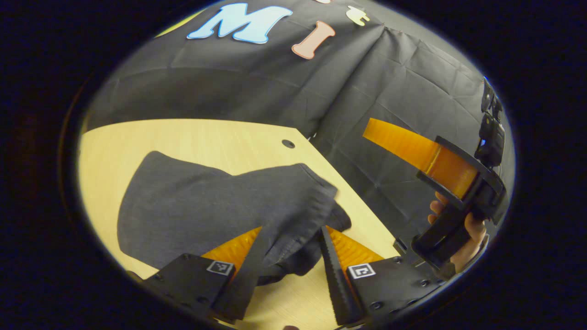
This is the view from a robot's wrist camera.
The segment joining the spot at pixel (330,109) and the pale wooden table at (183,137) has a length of 30.1 inches.
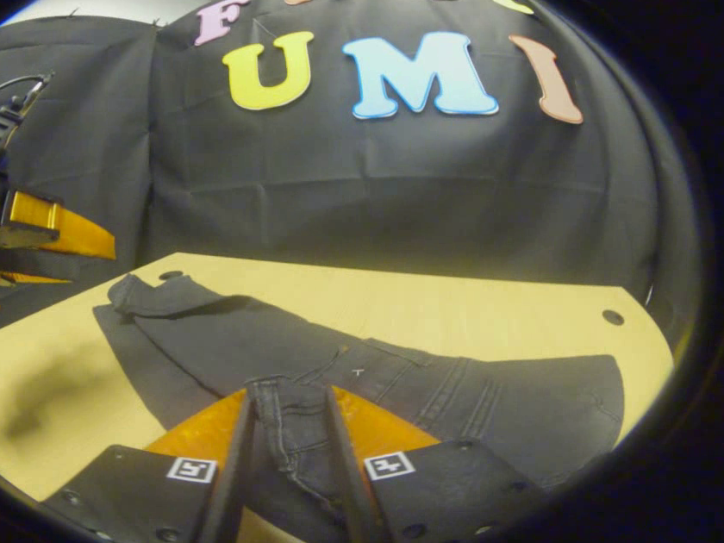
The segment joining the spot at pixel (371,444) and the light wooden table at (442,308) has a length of 14.2 inches.
